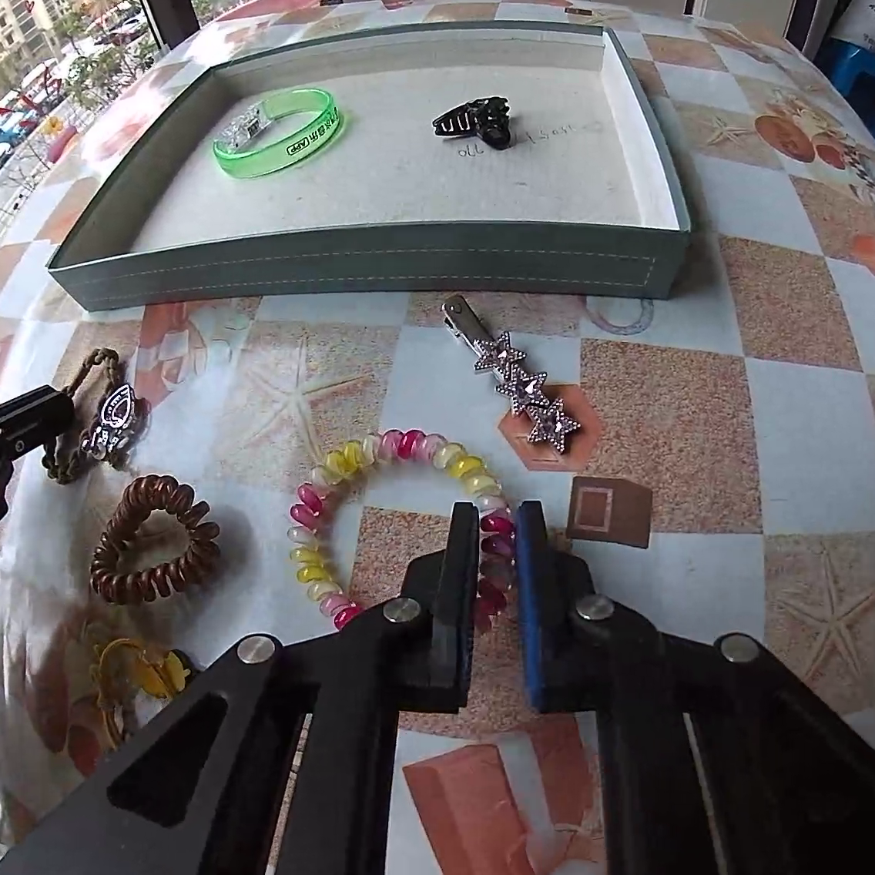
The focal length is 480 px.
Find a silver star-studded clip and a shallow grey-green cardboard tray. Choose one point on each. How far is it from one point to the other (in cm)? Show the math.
Silver star-studded clip: at (517, 374), depth ≈ 15.0 cm
Shallow grey-green cardboard tray: at (367, 274), depth ≈ 16.4 cm
Difference in the image plane ≈ 6.5 cm
Depth difference = 16.4 − 15.0 = 1.4 cm
Straight-line distance = √(difference in the image plane² + depth difference²) = √(6.5² + 1.4²) = 6.6 cm
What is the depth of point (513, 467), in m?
0.144
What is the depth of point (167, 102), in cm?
27.9
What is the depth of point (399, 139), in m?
0.216
